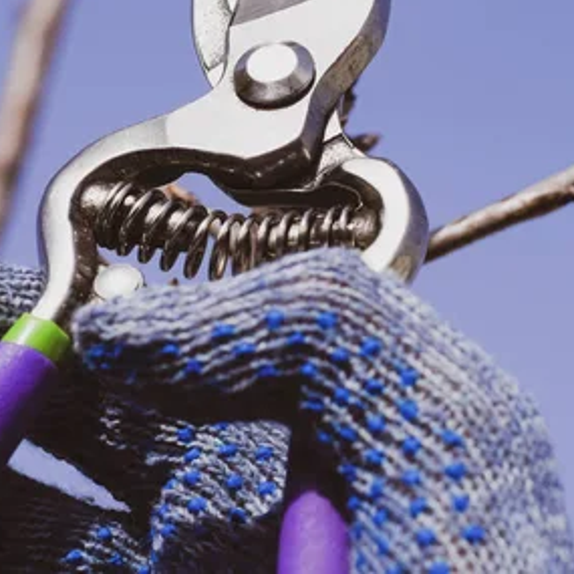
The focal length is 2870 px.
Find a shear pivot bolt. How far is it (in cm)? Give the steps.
Position in the image: (274, 75)
Endpoints: (236, 85), (315, 65)
Span in the image = sqrt((315 - 236)^2 + (85 - 65)^2) = 81 px
Physical span: about 1.4 cm
Distance from the camera = focal length * physical span / span in the image = 2870 * 1.4 / 81 = 49.6 cm
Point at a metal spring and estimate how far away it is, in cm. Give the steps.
Position in the image: (220, 230)
Endpoints: (95, 226), (375, 234)
Span in the image = sqrt((375 - 95)^2 + (234 - 226)^2) = 280 px
Physical span: about 4.7 cm
Distance from the camera = focal length * physical span / span in the image = 2870 * 4.7 / 280 = 48.2 cm
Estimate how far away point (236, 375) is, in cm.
43.5
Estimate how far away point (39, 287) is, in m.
0.48
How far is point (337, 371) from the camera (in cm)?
43.3
